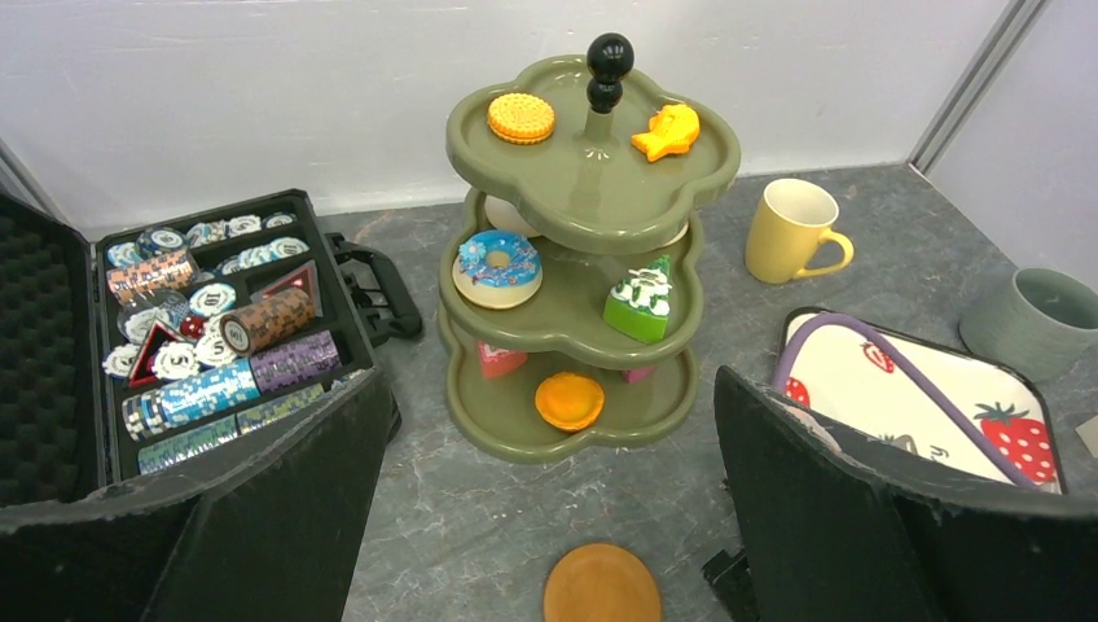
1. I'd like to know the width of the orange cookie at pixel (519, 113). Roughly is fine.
That'd be about 46 mm.
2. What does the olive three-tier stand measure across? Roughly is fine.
It measures about 212 mm.
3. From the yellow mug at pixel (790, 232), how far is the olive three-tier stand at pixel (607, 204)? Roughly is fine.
Looks like 319 mm.
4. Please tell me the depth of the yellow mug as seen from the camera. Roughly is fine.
Estimated at 590 mm.
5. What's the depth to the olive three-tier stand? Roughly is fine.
The depth is 355 mm.
